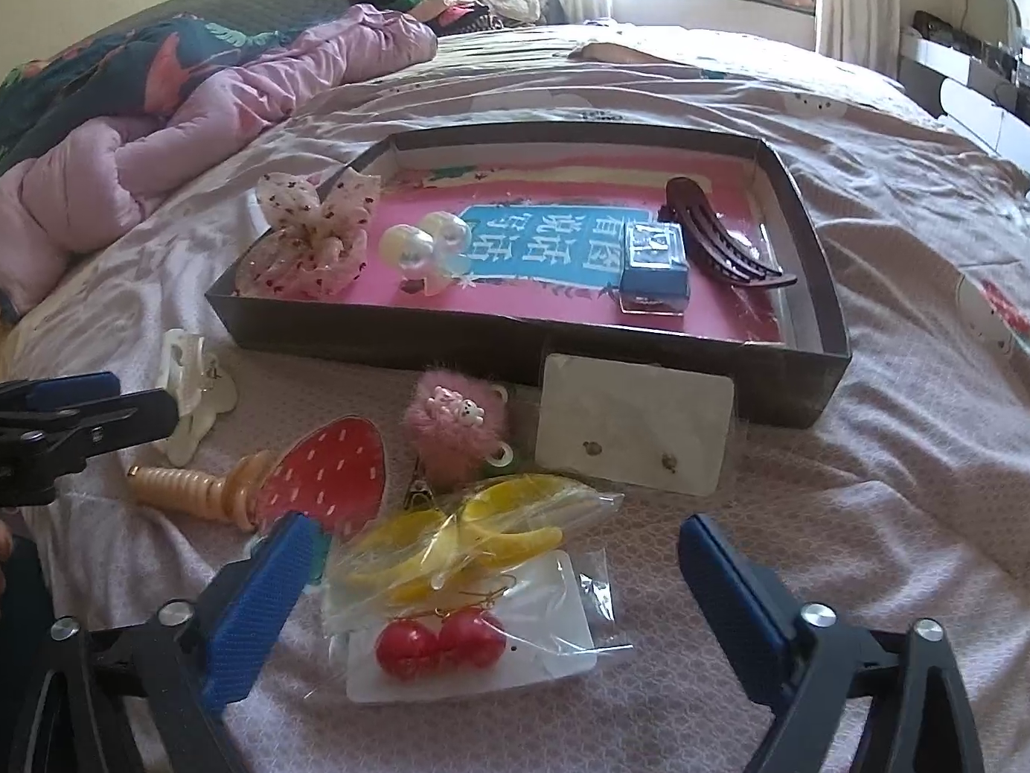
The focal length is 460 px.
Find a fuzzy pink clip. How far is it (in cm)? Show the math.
Location: (453, 432)
Opposite edges: (405, 430), (506, 430)
Apparent size = 506 - 405 = 101 px
Physical size ~ 3.3 cm
Depth = focal length * physical size / apparent size = 460 * 3.3 / 101 = 15.0 cm
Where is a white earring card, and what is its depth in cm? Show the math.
Location: (632, 426)
Opposite edges: (625, 483), (643, 364)
Apparent size = sqrt((643 - 625)**2 + (483 - 364)**2) = 120 px
Physical size ~ 3.9 cm
Depth = focal length * physical size / apparent size = 460 * 3.9 / 120 = 14.9 cm
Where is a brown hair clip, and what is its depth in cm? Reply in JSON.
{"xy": [716, 244], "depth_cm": 21.2}
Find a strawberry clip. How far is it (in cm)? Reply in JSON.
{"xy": [327, 477], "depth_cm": 16.5}
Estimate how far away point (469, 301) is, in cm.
22.3
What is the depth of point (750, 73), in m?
0.562
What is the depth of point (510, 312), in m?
0.213
